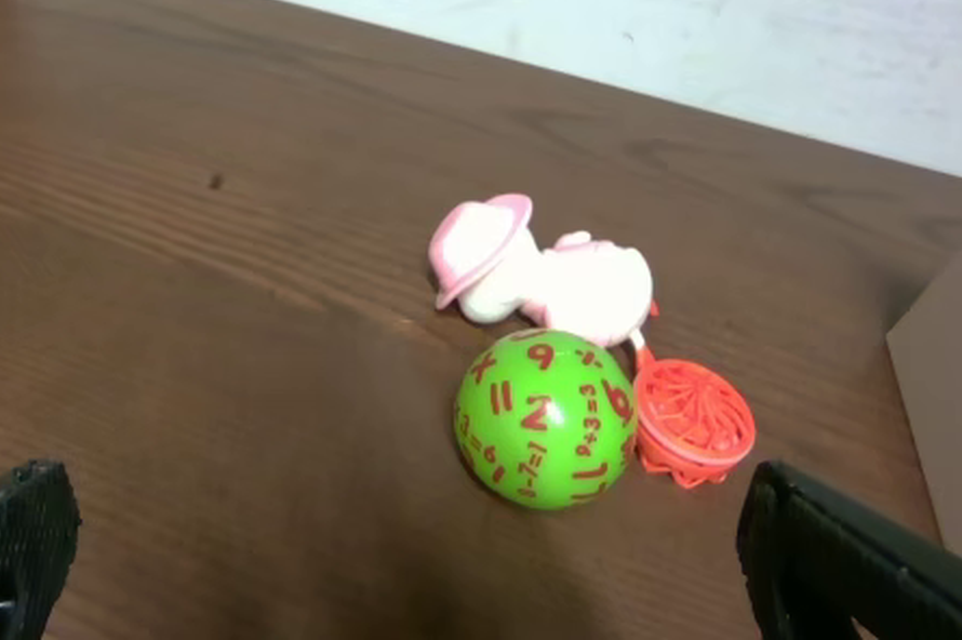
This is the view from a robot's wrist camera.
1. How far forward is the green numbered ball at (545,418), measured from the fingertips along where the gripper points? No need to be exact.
That'd be 11 centimetres.
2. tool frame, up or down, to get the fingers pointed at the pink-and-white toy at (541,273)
To aim directly at the pink-and-white toy at (541,273), the end effector must shift, in its own frame, down.
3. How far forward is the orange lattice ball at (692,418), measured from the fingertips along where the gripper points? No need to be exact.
That'd be 16 centimetres.
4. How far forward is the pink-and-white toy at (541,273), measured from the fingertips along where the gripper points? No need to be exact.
That'd be 22 centimetres.
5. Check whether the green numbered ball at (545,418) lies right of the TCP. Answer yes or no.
Yes
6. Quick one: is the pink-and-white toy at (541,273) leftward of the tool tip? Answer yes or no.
No
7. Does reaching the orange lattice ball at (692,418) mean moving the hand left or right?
It's right for the orange lattice ball at (692,418).
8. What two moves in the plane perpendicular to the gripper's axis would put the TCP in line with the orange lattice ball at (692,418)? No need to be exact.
You'd move 12 centimetres to the right and 12 centimetres down.
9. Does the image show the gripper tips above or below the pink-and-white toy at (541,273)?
In the image, the gripper tips are below the pink-and-white toy at (541,273).
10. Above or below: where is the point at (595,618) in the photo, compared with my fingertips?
In the photo, the point at (595,618) is below the fingertips.
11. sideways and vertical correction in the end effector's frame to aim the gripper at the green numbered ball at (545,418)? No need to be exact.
Aligning the claw with the green numbered ball at (545,418) in the tool frame takes 5 centimetres to the right and 8 centimetres down.
